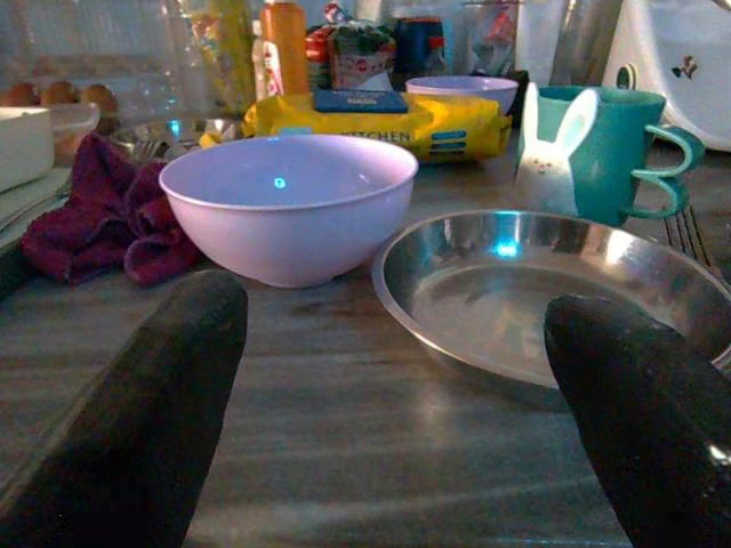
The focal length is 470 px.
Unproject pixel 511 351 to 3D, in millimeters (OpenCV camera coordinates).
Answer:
(61, 35, 202)

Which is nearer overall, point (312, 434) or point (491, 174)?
point (312, 434)

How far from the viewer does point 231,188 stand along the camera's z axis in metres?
0.281

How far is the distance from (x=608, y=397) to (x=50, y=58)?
2.625 ft

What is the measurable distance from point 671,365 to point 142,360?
75 mm

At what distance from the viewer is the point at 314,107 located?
0.423 metres

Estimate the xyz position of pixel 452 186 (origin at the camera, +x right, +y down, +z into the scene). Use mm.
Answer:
(69, -72, 390)

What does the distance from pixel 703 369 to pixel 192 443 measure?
76 mm

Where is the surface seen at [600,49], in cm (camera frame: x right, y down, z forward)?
(31.1, -30.3, 62.3)

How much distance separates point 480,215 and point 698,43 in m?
0.393

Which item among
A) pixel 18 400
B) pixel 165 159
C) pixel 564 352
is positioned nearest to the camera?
pixel 564 352

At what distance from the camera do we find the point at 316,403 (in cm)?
17.4

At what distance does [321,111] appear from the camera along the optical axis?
422mm

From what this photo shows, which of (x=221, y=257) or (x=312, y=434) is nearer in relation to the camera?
(x=312, y=434)

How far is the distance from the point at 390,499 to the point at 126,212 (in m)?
0.242

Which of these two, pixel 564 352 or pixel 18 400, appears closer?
pixel 564 352

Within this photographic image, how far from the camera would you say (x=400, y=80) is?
24.95 inches

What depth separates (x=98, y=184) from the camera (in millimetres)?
296

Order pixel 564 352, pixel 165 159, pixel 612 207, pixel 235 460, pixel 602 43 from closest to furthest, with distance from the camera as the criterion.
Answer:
pixel 564 352, pixel 235 460, pixel 612 207, pixel 165 159, pixel 602 43

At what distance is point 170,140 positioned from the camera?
491 mm

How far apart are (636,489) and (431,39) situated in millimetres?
666

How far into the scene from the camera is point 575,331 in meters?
0.086

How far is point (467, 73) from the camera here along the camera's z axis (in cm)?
66.0
